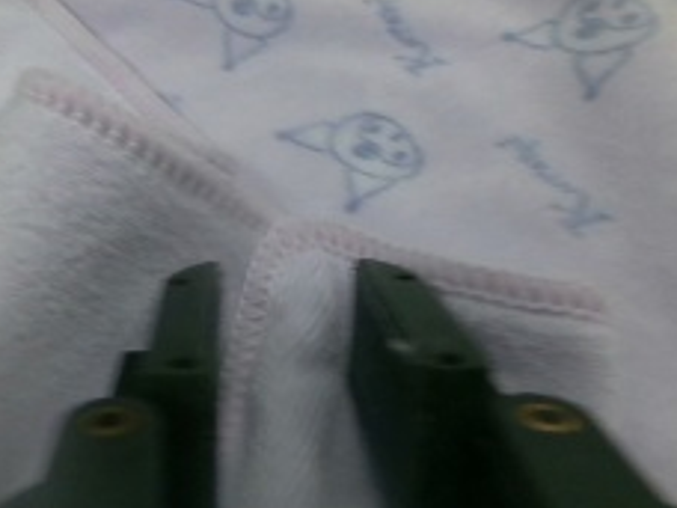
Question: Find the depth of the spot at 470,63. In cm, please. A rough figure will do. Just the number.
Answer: 15

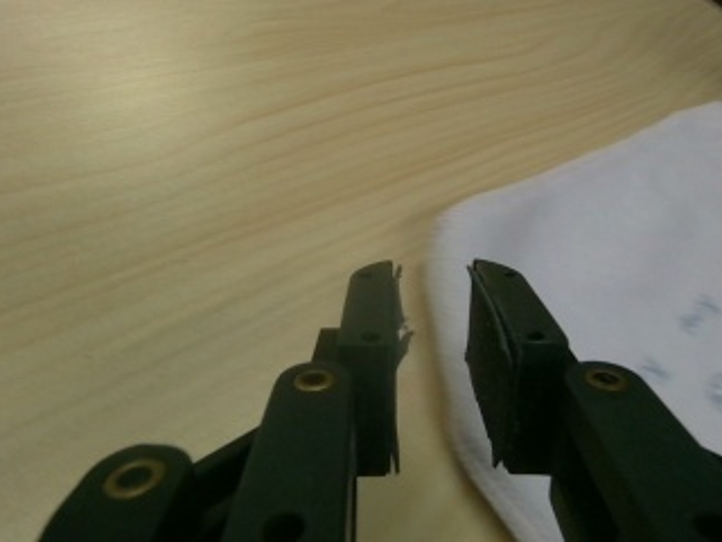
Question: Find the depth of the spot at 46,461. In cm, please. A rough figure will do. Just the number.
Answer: 11

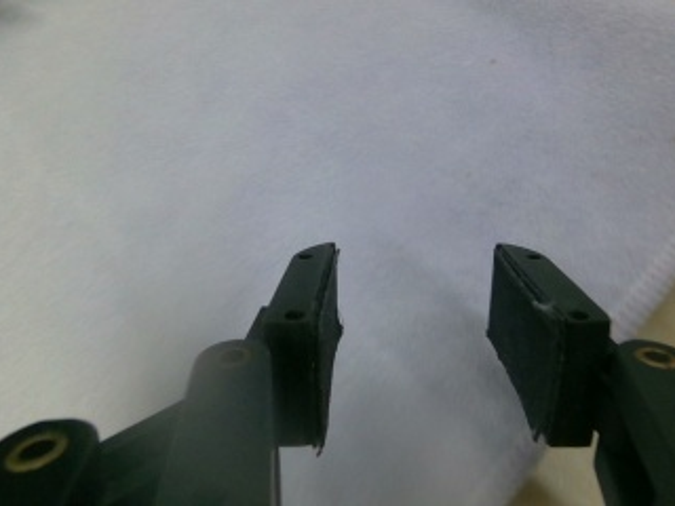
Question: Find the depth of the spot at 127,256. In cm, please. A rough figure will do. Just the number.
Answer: 19

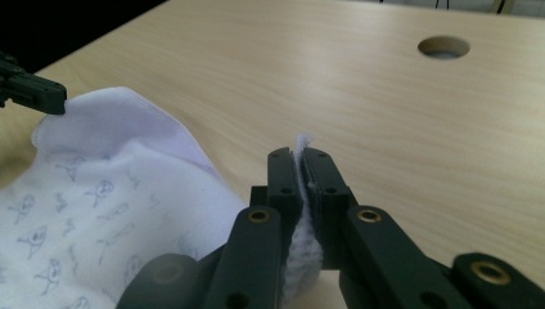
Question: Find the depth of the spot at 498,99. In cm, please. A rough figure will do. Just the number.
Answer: 24

